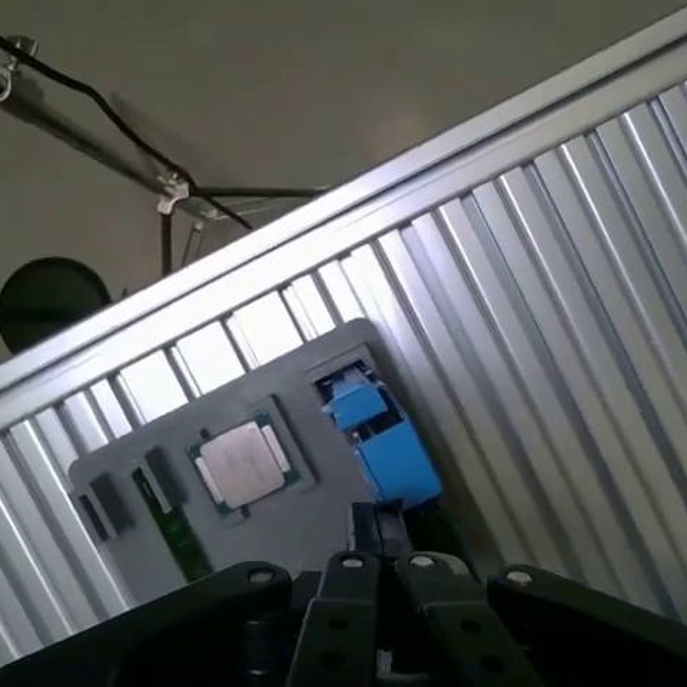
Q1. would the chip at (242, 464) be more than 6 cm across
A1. no

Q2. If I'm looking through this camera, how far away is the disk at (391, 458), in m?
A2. 0.185 m.

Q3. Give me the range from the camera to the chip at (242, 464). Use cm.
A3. 32.2 cm.

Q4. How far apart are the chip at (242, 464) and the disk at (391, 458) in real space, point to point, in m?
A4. Roughly 0.156 m in a straight line.

